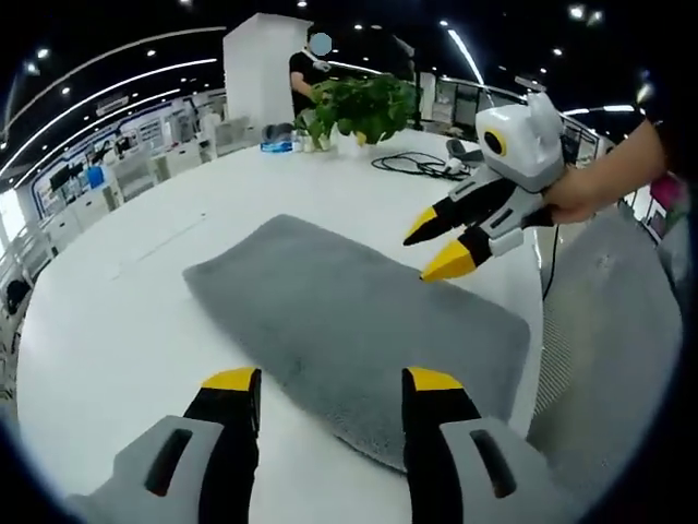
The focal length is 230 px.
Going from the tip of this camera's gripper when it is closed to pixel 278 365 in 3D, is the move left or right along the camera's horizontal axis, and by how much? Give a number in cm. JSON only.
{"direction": "left", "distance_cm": 5.0}

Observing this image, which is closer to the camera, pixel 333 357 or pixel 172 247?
pixel 333 357

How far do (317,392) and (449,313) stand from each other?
14.6cm

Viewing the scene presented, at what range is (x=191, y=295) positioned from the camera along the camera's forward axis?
0.804ft

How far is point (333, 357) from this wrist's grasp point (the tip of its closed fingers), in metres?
0.061

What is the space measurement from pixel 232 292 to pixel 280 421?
151mm

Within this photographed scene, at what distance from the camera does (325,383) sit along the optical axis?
162mm

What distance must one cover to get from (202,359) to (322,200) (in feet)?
1.142

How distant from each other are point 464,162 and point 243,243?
0.718m

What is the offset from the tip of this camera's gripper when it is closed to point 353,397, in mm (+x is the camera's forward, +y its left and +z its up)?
(28, -12, -48)

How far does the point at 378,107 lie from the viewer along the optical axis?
0.554m

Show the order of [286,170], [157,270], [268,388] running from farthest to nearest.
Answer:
[286,170], [157,270], [268,388]

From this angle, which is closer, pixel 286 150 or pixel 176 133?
pixel 286 150

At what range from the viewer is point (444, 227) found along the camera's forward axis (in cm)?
22.4

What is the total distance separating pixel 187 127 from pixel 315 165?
3141 mm

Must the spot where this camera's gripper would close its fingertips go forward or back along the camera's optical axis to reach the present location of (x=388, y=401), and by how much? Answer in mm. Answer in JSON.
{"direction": "forward", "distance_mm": 24}

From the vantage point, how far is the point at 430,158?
0.721m

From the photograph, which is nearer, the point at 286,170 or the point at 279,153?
the point at 286,170

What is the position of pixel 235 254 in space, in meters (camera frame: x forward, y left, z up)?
(0.290, 0.144, 0.015)

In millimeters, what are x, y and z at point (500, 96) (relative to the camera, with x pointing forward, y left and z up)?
(3511, -3914, 4181)

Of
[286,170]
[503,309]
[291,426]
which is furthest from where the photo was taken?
[286,170]

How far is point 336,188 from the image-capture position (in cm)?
48.3

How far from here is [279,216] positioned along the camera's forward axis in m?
0.361

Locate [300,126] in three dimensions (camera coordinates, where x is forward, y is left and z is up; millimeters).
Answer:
(693, 144, 486)

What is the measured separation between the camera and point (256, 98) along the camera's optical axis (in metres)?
2.275

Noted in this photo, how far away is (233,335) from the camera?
0.202 meters

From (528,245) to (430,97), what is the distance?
21.097 ft
